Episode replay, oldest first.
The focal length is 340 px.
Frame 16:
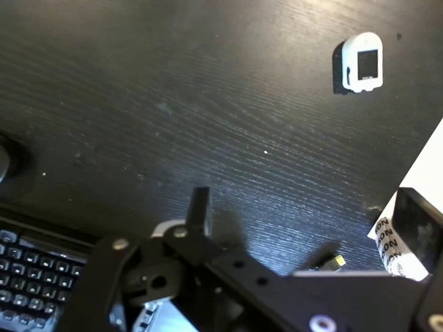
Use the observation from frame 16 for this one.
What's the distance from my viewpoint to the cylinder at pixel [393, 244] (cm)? 40 centimeters.
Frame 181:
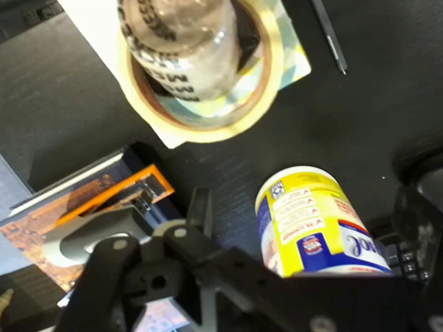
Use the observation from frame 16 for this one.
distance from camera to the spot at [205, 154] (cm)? 43 centimeters.
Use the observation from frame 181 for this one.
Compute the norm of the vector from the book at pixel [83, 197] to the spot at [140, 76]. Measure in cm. 19 centimeters.
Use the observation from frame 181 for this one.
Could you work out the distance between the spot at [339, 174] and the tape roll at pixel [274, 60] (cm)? 25 centimeters.
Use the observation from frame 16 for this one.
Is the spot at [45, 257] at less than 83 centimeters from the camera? Yes.
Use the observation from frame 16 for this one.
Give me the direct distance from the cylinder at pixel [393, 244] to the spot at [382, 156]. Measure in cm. 11 centimeters.
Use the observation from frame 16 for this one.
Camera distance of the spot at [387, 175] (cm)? 44 centimeters.
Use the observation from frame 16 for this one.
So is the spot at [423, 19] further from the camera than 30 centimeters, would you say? Yes.
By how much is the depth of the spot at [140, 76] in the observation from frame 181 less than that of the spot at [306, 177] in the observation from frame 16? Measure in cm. 24 centimeters.
